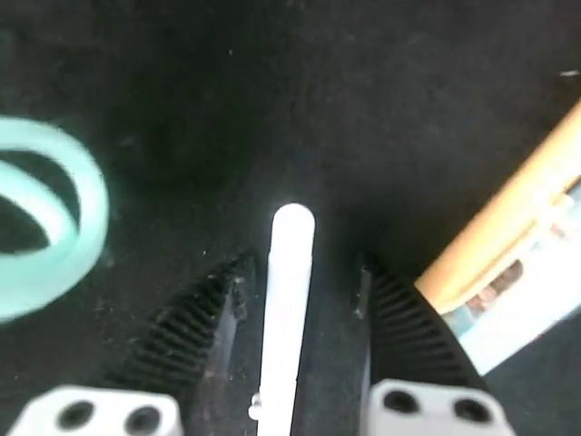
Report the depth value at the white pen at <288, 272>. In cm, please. Around 12.5 cm.
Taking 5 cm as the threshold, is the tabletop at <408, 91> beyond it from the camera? Yes.
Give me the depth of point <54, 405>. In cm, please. Roughly 7.4 cm from the viewpoint.
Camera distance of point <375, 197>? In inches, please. Approximately 4.5 in.
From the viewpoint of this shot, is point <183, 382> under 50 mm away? No.
